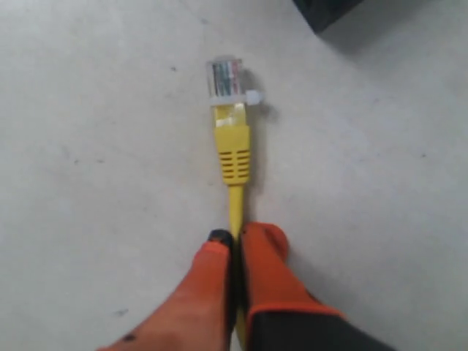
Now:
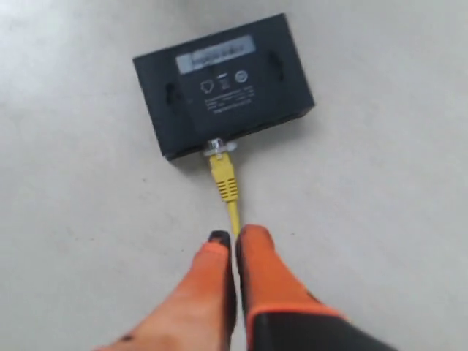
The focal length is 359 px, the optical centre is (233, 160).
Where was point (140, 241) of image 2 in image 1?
[187, 167]
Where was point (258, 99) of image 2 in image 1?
out of view
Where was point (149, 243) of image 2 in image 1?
[200, 170]
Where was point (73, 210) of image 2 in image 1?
[83, 121]
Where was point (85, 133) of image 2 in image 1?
out of view
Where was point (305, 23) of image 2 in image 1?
out of view
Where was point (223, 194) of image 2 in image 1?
moved
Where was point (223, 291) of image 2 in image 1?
on the gripper
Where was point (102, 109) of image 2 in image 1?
out of view
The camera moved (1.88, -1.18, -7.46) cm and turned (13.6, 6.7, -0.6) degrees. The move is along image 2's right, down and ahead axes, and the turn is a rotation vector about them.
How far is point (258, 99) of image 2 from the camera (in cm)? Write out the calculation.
In image 1: out of view, so can't triangulate
Depth by eye ~ 17.9 cm
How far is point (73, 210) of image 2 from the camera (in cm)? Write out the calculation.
In image 1: (83, 121)
Lens distortion: small
Without the rotation = (83, 121) rotated by (-13.6, -6.7, 0.6) degrees = (30, 205)
Parallax in x = 30 - 73 = -43 px
Pixels from centre = 30 - 233 = -203 px
Depth = (focal length * move right - pixels from centre * move ahead) / parallax = (359 * 1.88 - (-203) * (-7.46)) / (-43) = (674.92 - 1514.38) / (-43) = -839.46 / (-43) = 19.5 cm
